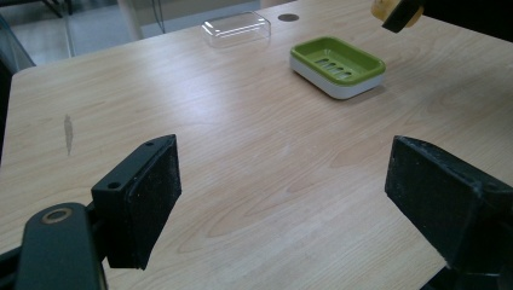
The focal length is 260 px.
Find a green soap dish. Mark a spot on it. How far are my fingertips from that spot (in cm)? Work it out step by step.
Where the fingertips would meet: pixel (280, 149), depth ~ 11.2 cm
Green soap dish: pixel (340, 69), depth ~ 41.9 cm
Forward = object depth - fingertip depth = 41.9 - 11.2 = 30.7 cm
Right of the fingertips ~ 12.4 cm
Down from the fingertips ~ -12.3 cm
Total distance = sqrt(forward**2 + right**2 + down**2) = sqrt(30.7**2 + 12.4**2 + (-12.3)**2) = 35.3 cm
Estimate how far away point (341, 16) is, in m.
0.60
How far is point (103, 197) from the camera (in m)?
0.06
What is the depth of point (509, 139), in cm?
30.8
